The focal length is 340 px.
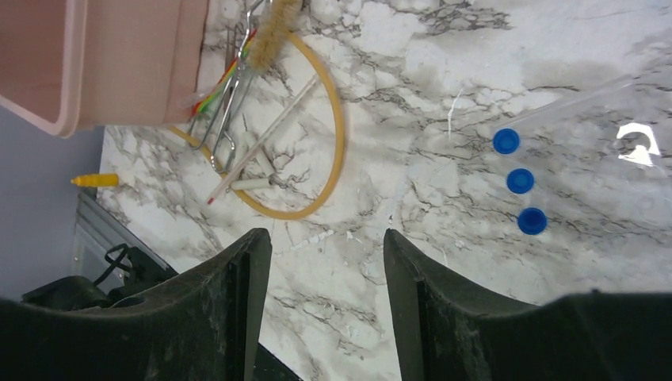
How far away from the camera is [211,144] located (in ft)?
1.38

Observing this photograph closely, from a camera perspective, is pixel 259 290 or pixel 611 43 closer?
pixel 259 290

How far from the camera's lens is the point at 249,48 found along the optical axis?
1.162 feet

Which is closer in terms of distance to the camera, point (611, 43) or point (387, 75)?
point (611, 43)

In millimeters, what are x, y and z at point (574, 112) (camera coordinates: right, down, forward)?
(157, -53, 226)

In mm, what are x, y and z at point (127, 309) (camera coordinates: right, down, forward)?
(-39, 22, 64)

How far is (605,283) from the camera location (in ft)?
0.73

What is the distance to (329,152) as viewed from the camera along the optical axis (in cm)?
33.1

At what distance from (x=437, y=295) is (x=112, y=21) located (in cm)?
38.8

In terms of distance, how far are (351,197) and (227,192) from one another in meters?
0.17

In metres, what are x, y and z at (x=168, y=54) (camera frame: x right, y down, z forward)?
(-0.191, -0.156, 0.385)

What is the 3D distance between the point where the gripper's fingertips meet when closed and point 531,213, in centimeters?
10.1

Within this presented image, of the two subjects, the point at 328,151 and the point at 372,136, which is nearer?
the point at 372,136

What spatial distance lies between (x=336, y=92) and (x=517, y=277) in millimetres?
215

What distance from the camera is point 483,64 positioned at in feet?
0.83

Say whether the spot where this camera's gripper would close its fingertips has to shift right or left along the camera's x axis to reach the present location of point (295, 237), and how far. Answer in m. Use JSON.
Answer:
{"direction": "left", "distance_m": 0.039}

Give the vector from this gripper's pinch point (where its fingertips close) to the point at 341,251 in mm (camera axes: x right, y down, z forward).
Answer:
(9, 37, 182)

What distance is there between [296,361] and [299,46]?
1.078 feet

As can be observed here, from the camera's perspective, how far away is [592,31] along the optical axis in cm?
21.8

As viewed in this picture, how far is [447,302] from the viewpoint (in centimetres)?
6.9

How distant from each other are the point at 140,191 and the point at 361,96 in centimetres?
39.0

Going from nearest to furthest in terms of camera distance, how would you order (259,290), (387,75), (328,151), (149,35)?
(259,290) → (387,75) → (328,151) → (149,35)

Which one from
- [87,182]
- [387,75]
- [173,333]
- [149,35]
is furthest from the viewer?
[87,182]

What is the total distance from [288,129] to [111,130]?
37.5 centimetres

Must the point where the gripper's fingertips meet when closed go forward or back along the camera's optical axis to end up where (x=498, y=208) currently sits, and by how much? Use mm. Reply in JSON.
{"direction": "forward", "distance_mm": 105}

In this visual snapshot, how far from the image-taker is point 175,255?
0.48 meters

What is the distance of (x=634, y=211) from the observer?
8.38 inches
